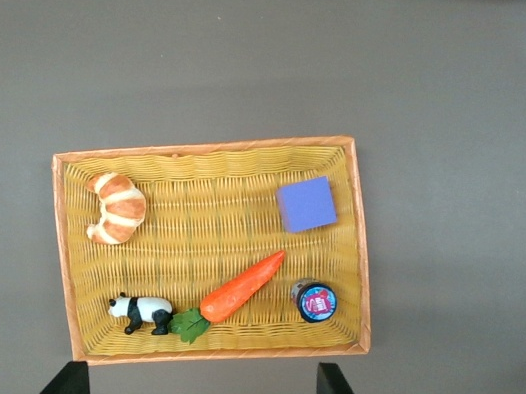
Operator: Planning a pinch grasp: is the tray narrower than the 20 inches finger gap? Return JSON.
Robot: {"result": true}
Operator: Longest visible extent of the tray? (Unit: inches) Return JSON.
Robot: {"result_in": 15.7}
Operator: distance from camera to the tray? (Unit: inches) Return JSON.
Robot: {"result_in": 20.5}
